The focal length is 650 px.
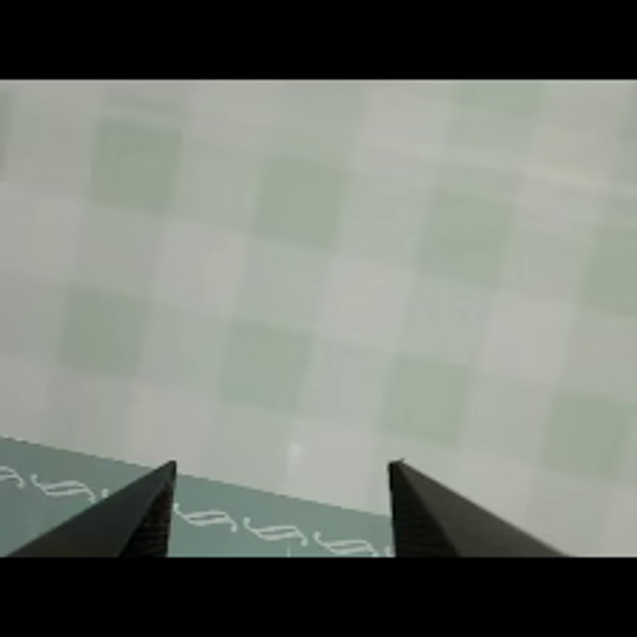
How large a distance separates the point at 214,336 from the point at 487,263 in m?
0.135

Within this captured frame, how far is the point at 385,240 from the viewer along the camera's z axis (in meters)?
0.312

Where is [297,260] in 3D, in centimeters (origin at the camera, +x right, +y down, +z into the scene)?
(1.0, -4.6, 31.3)

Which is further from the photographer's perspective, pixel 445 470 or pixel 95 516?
pixel 445 470

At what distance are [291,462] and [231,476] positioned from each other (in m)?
0.030

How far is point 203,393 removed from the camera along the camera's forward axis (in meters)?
0.317

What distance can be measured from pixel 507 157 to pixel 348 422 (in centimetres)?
14.6

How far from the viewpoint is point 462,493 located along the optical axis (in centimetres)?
31.8

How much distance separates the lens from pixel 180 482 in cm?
31.9

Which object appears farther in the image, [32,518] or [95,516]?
[32,518]

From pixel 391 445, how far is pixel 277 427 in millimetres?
56

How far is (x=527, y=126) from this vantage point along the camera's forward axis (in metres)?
0.306

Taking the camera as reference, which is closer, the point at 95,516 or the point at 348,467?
the point at 95,516

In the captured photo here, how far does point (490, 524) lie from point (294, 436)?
0.175 m

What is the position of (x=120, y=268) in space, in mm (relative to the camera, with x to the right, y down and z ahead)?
(-74, -41, 313)

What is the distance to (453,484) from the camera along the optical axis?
0.318 metres

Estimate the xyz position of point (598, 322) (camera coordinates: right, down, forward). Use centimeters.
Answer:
(15.4, -1.5, 31.2)

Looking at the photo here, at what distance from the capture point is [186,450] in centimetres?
31.8

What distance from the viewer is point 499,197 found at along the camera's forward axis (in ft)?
1.015

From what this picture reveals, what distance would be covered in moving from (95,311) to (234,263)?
0.233 ft

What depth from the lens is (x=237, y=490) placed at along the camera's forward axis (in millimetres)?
319
